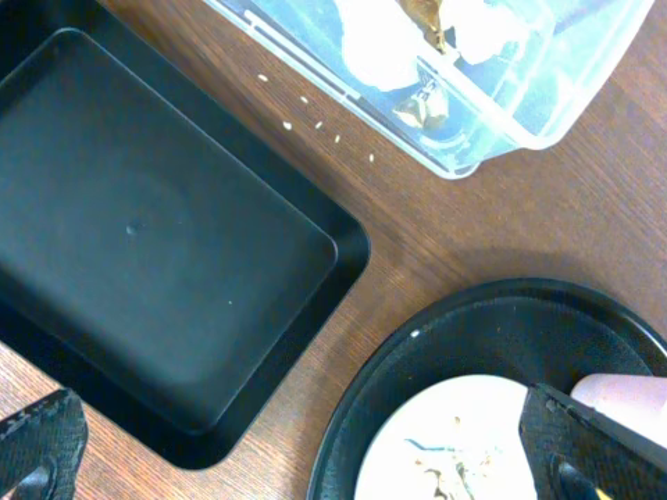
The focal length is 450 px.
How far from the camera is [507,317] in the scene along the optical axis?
370 millimetres

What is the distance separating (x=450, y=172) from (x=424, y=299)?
105mm

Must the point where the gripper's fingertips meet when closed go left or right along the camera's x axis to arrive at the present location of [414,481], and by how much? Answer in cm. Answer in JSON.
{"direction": "right", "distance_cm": 6.4}

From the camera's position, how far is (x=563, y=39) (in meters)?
0.362

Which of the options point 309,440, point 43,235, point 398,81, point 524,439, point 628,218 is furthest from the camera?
point 628,218

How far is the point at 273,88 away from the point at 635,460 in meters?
0.323

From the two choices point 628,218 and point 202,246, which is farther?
point 628,218

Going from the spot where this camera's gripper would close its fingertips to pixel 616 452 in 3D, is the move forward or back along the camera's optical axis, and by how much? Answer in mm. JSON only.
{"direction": "back", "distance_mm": 25}

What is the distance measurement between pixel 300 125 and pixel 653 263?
348 millimetres

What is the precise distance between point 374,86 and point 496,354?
23.1 cm

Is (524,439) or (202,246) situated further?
(202,246)

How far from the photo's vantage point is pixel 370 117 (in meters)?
0.353

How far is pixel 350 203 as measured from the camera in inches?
13.65

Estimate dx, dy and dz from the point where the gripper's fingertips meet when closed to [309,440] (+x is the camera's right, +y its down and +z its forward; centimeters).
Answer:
(-1.1, 10.1, 22.3)

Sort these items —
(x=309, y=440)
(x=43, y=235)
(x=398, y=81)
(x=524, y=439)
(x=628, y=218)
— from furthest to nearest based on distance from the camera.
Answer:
1. (x=628, y=218)
2. (x=398, y=81)
3. (x=309, y=440)
4. (x=43, y=235)
5. (x=524, y=439)

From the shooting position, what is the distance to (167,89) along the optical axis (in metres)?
0.302

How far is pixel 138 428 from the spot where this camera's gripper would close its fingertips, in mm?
220

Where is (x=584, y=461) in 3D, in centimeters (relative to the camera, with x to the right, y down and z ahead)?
(4.2, 3.6, 7.8)

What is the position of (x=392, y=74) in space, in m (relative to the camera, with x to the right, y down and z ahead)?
(0.044, -0.134, 0.345)

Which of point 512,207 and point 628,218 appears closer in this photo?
point 512,207

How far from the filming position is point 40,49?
290 mm

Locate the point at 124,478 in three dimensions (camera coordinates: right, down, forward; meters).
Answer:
(-0.134, 0.147, 0.280)

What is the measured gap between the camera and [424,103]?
35.0 centimetres

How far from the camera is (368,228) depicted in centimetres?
34.9

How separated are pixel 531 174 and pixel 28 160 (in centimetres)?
38.8

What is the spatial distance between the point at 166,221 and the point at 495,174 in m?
0.268

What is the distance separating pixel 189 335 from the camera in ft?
0.985
